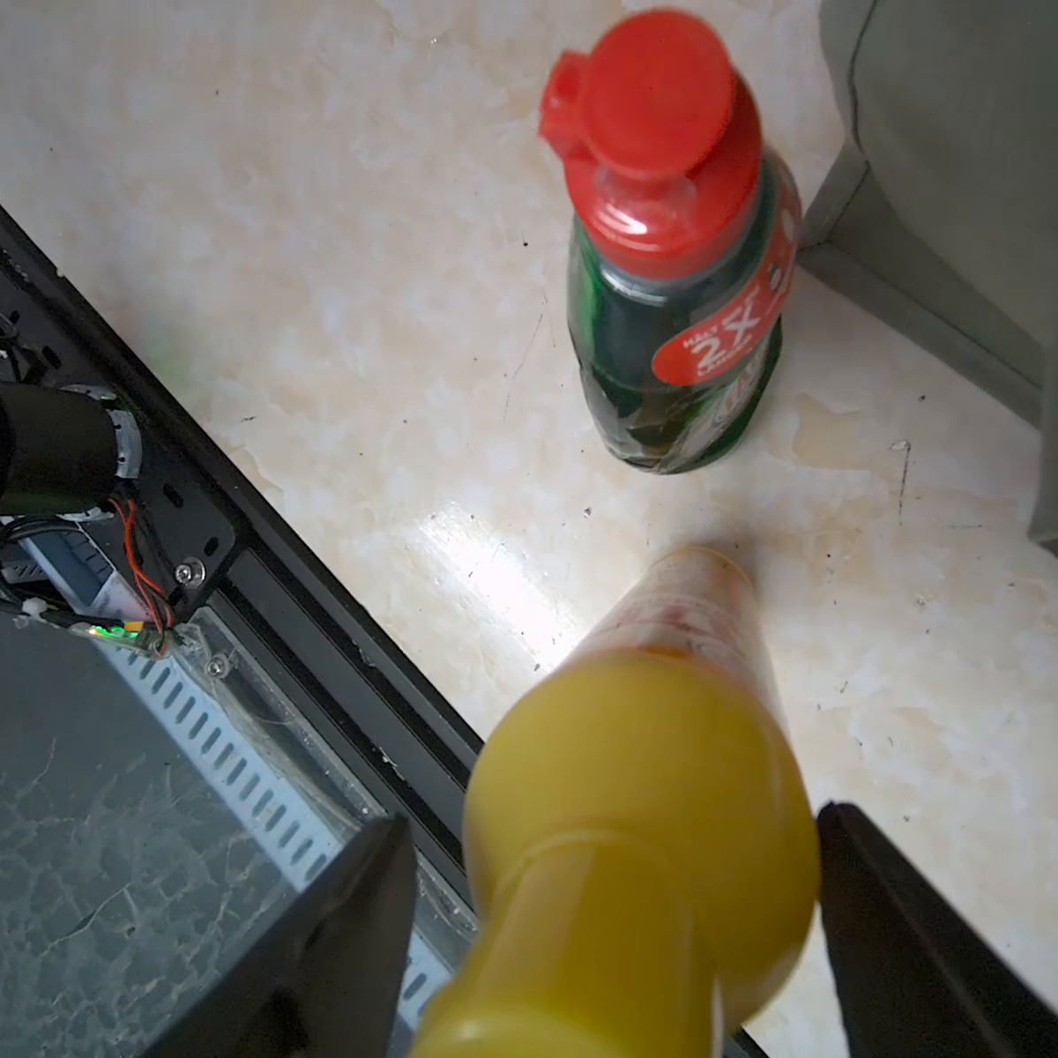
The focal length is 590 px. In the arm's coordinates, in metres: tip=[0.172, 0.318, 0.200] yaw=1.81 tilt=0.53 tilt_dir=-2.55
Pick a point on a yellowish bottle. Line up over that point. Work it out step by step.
Yellowish bottle: pixel (638, 813)
Where the gripper would land: (697, 638)
Offset right in the picture ~ 0.007 m, after correcting for the viewing angle (in raw pixels, the point is left of the landing spot)
Offset up in the picture ~ 0.015 m, after correcting for the viewing angle (in raw pixels, the point is below the landing spot)
Picture right, in the arm's axes = (cos(yaw), sin(yaw)) = (cos(1.81), sin(1.81)) = (-0.237, 0.972)
Picture up, in the arm's axes = (-sin(yaw), cos(yaw)) = (-0.972, -0.237)
Move = offset right * picture right + offset up * picture up = 0.007 * (-0.237, 0.972) + 0.015 * (-0.972, -0.237) = (-0.016, 0.003) m
Target = tip + move = (0.172, 0.318) + (-0.016, 0.003) = (0.156, 0.321) m
Distance to move = sqrt((-0.016)**2 + 0.003**2) = 0.016 m
Already lined up (within 0.02 m)? 0.016 < 0.02, so yes
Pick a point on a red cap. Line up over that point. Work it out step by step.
Red cap: pixel (650, 115)
Where the gripper would land: (697, 638)
Offset right in the picture ~ 0.008 m, after correcting for the viewing angle (in raw pixels, the point is left of the landing spot)
Offset up in the picture ~ 0.100 m
Picture right, in the arm's axes = (cos(yaw), sin(yaw)) = (cos(1.81), sin(1.81)) = (-0.237, 0.972)
Picture up, in the arm's axes = (-sin(yaw), cos(yaw)) = (-0.972, -0.237)
Move = offset right * picture right + offset up * picture up = 0.008 * (-0.237, 0.972) + 0.100 * (-0.972, -0.237) = (-0.099, -0.016) m
Target = tip + move = (0.172, 0.318) + (-0.099, -0.016) = (0.073, 0.302) m
Distance to move = sqrt((-0.099)**2 + (-0.016)**2) = 0.100 m
Already lined up (within 0.02 m)? 0.100 >= 0.02, so no
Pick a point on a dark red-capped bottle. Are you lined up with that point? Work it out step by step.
Dark red-capped bottle: pixel (685, 200)
Where the gripper would land: (697, 638)
Offset right in the picture ~ 0.011 m, after correcting for the viewing angle (in raw pixels, the point is left of the landing spot)
Offset up in the picture ~ 0.093 m
Picture right, in the arm's axes = (cos(yaw), sin(yaw)) = (cos(1.81), sin(1.81)) = (-0.237, 0.972)
Picture up, in the arm's axes = (-sin(yaw), cos(yaw)) = (-0.972, -0.237)
Move = offset right * picture right + offset up * picture up = 0.011 * (-0.237, 0.972) + 0.093 * (-0.972, -0.237) = (-0.093, -0.011) m
Target = tip + move = (0.172, 0.318) + (-0.093, -0.011) = (0.079, 0.307) m
Distance to move = sqrt((-0.093)**2 + (-0.011)**2) = 0.094 m
Lined up (within 0.02 m)? 0.094 >= 0.02, so no
